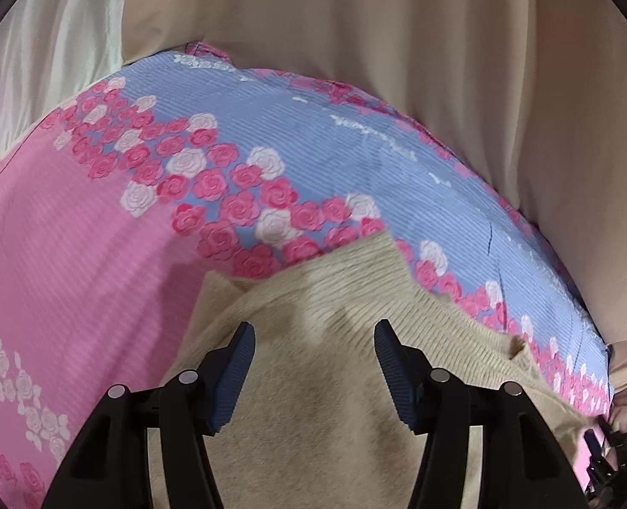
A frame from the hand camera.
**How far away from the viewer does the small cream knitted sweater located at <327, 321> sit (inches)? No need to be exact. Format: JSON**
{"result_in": 6}

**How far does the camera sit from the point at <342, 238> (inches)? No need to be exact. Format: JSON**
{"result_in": 9}

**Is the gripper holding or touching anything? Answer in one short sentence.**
The gripper's jaws are open over the beige knit fabric, and it doesn't appear to be gripping anything.

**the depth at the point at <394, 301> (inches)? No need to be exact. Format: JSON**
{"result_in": 7}

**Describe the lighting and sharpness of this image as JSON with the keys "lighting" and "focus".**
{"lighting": "adequate, with soft shadows", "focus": "mostly clear, slightly soft"}

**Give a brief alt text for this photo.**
Open black gripper above beige knitwear on rose-patterned fabric

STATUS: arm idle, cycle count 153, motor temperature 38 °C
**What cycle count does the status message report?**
153 cycles

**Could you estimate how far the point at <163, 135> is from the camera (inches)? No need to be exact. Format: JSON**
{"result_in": 9}

